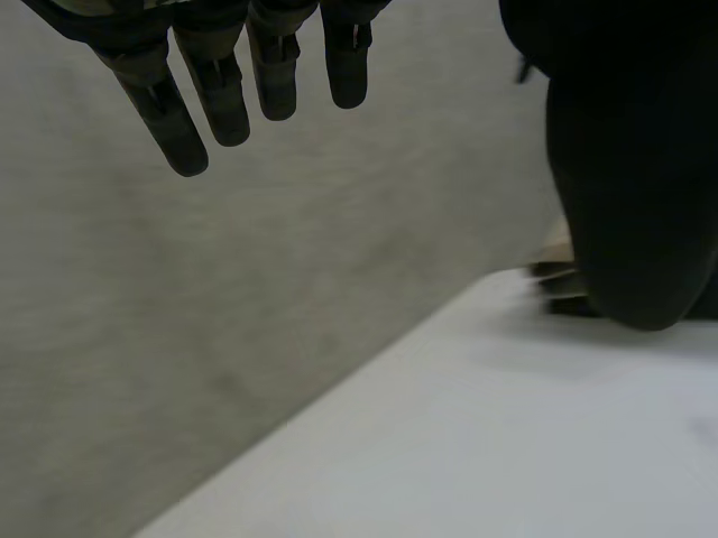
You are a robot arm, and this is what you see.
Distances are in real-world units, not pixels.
Q: Distance from the point at (417, 52) to the point at (415, 66)? A rough figure will do. Say it as you would aloud.
A: Three centimetres.
Q: State how much farther from the camera the point at (113, 518) is than the point at (588, 439). A rough figure will do. Say it as you would aloud.
A: Fifteen centimetres.
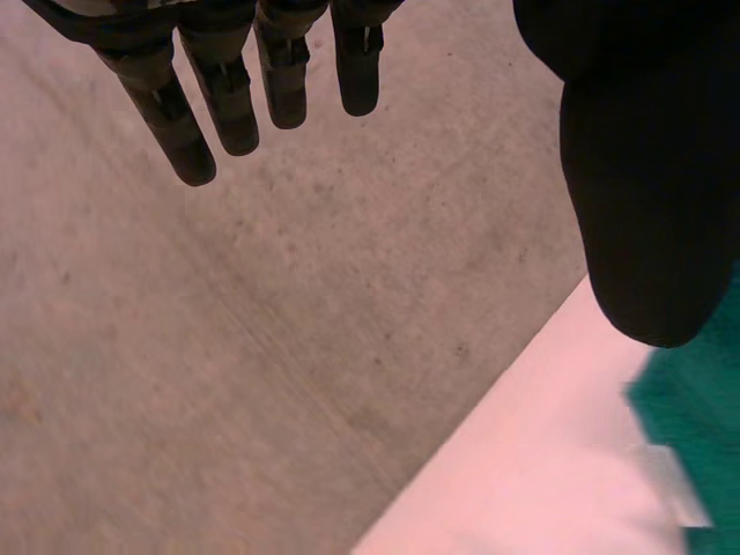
Q: Distance from the point at (627, 359) to the point at (443, 519)? A rough figure will do. Say it as you would aloud.
A: Twenty-six centimetres.
Q: State how much farther from the camera the point at (287, 474) is than the point at (627, 359). A rough figure will do. Say it as you would aloud.
A: Nine centimetres.
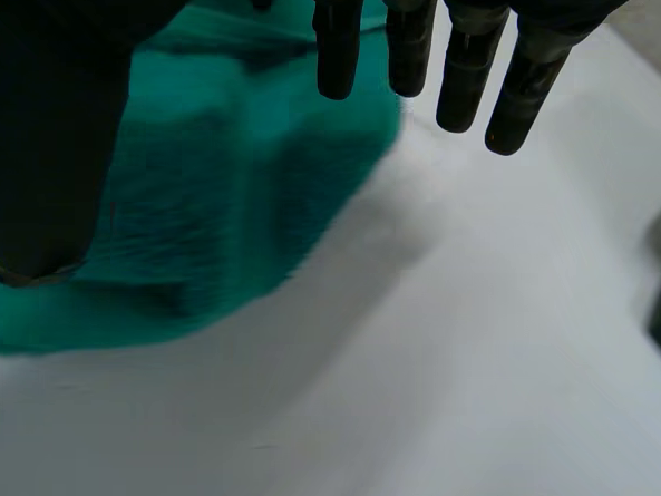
Q: Distance from the point at (71, 339) to the point at (647, 206)? A rough figure will do. Say it as you would aloud.
A: Forty-two centimetres.
